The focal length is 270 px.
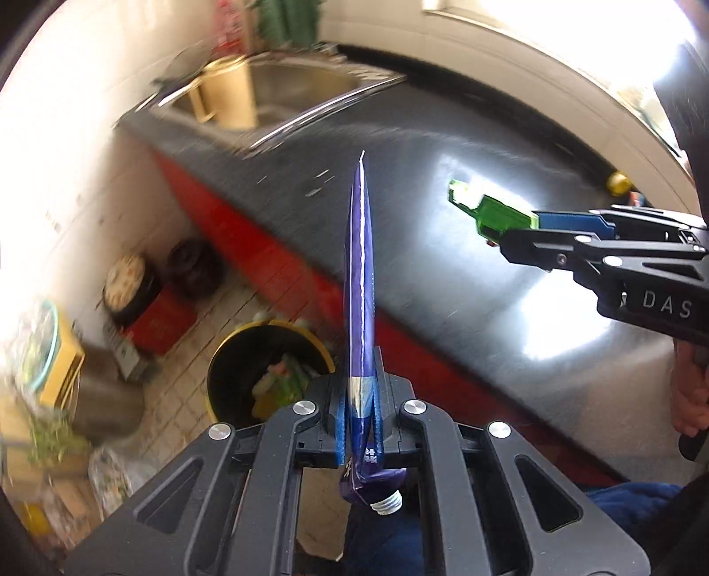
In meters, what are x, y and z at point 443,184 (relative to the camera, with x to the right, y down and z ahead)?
(0.101, -0.118, 0.285)

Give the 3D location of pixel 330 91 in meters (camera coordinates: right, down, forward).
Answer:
(-0.057, -0.447, 0.500)

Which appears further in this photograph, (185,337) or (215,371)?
(185,337)

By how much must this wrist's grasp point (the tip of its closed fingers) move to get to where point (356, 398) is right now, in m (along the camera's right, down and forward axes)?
(0.001, 0.001, -0.048)

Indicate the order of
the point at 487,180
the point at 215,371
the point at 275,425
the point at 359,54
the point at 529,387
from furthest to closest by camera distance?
the point at 359,54
the point at 215,371
the point at 487,180
the point at 529,387
the point at 275,425

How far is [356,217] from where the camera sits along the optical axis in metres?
0.098

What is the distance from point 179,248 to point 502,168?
1088mm

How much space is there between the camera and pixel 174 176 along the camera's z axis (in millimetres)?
583

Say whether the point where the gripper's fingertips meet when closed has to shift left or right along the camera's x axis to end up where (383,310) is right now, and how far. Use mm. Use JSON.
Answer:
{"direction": "right", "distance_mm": 22}

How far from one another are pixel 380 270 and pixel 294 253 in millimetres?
80

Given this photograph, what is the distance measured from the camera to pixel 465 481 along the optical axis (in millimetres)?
47

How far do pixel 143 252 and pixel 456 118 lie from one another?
44.81 inches

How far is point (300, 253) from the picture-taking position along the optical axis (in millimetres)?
239

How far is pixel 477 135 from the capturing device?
353mm

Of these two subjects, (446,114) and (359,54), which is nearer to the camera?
(446,114)

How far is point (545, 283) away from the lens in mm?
231

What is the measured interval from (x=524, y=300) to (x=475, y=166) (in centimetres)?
19.3

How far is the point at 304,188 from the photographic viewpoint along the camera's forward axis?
274 mm

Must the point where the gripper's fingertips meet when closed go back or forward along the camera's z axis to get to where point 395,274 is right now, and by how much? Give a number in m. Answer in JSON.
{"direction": "forward", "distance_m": 0.099}

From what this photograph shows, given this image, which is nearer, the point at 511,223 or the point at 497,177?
the point at 511,223

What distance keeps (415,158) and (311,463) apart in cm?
33.1

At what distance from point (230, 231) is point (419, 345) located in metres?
0.508

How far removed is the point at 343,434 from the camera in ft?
0.240

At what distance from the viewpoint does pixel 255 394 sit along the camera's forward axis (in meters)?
0.586

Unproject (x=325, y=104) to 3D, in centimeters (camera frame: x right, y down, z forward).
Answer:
(-4.6, -28.3, 35.2)

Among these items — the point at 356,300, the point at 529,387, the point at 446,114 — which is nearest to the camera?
the point at 356,300

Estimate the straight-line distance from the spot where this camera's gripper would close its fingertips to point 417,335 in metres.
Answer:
0.091
